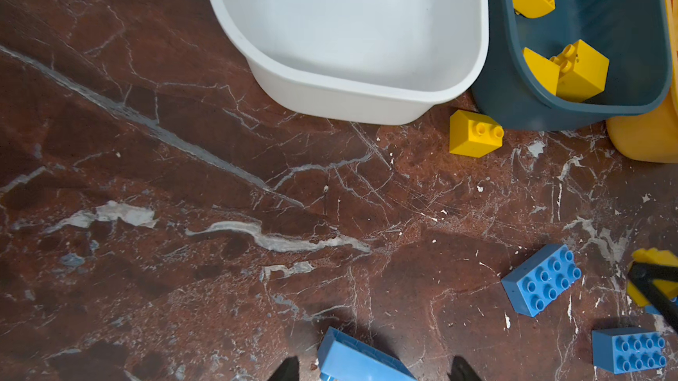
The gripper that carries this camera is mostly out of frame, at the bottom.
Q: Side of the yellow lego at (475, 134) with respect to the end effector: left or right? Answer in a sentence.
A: To grasp the yellow lego at (475, 134), the jaws have to slide right.
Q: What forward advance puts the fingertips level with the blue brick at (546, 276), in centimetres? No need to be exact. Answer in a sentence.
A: The approach-axis offset between the TCP and the blue brick at (546, 276) is 12 centimetres.
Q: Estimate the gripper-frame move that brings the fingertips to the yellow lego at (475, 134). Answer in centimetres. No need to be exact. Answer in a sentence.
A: The hand-frame displacement from the fingertips to the yellow lego at (475, 134) is 8 centimetres to the right, 5 centimetres up and 15 centimetres forward.
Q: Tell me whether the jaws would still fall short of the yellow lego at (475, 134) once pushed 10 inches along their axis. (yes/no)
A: No
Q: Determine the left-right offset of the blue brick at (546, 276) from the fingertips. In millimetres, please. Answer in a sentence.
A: The arm's lateral step to align the jaws with the blue brick at (546, 276) is 149 millimetres to the right.
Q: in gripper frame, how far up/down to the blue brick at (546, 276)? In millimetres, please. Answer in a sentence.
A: The up/down offset of the blue brick at (546, 276) from the tool axis, in the end effector's frame, is 50 millimetres down.
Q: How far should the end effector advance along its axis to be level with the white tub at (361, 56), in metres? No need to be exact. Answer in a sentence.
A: The forward distance from the fingertips along the approach axis to the white tub at (361, 56) is 0.19 metres.
